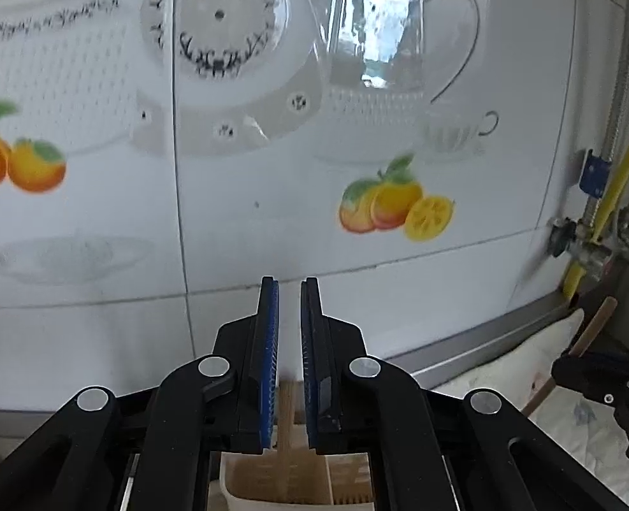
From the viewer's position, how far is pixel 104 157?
0.578 ft

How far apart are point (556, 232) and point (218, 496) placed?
1.371ft

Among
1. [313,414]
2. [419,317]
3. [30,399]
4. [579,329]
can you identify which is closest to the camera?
[313,414]

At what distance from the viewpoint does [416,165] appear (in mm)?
255

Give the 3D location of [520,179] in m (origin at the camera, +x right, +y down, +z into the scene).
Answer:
(0.182, -0.060, 0.308)

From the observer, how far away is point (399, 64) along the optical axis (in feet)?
0.694

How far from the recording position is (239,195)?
0.711ft

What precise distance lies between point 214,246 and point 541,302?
407 mm

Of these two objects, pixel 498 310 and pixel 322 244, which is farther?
pixel 498 310

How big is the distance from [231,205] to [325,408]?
16.0cm

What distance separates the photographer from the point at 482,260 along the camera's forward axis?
33.9cm

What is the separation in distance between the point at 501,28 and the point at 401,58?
94 mm

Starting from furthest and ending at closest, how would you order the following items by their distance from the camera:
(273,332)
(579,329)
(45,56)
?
(579,329) > (45,56) > (273,332)

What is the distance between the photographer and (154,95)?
0.560ft

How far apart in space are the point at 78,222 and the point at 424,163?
8.68 inches

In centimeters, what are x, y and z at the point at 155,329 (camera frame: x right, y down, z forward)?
(-10.3, 5.2, 24.3)

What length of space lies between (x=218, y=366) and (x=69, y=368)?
0.732 ft

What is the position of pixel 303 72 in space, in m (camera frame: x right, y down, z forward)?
(-0.005, -0.097, 0.194)

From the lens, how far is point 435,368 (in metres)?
0.368

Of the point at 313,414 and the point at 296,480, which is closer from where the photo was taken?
the point at 313,414

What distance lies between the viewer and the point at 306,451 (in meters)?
0.256

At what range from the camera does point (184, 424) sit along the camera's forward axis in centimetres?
6.7

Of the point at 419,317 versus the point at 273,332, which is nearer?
the point at 273,332
